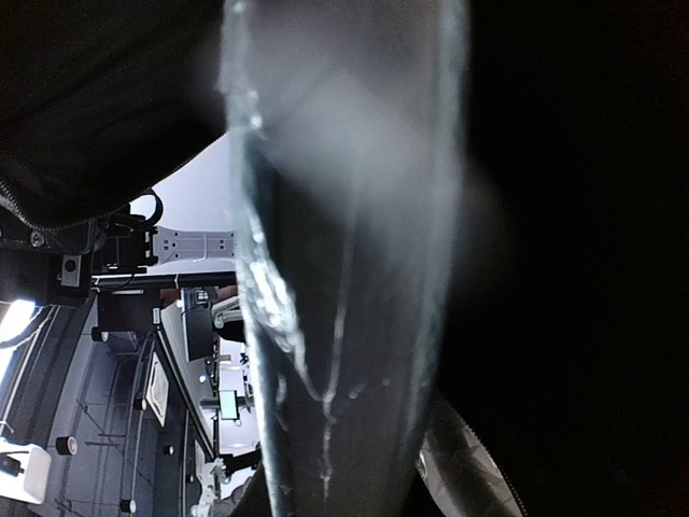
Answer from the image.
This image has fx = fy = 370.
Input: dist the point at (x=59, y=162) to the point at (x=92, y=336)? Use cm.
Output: about 430.2 centimetres
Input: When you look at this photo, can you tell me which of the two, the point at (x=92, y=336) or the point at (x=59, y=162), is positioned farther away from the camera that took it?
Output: the point at (x=92, y=336)
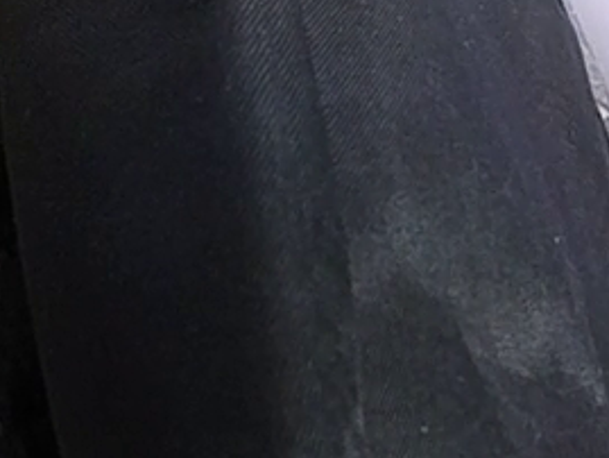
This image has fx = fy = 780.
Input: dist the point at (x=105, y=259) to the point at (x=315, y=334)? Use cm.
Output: about 3.1 centimetres
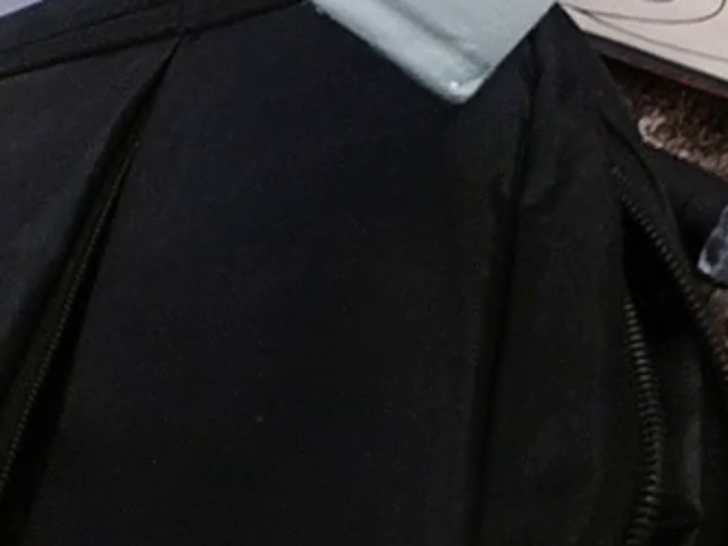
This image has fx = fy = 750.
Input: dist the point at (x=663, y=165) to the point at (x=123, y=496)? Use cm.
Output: about 11.8 centimetres
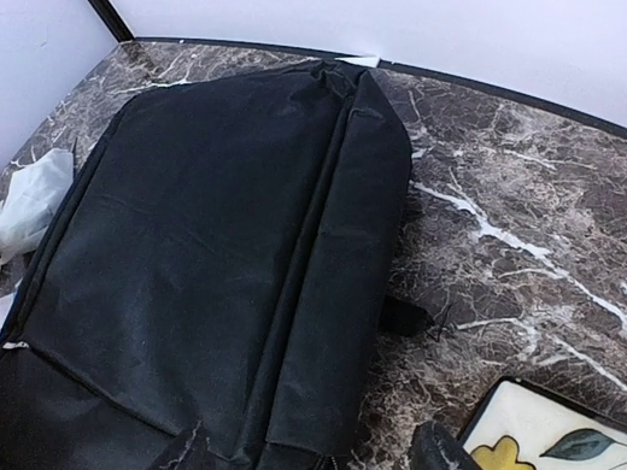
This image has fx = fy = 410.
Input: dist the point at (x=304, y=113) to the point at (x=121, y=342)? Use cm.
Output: about 21.0 centimetres
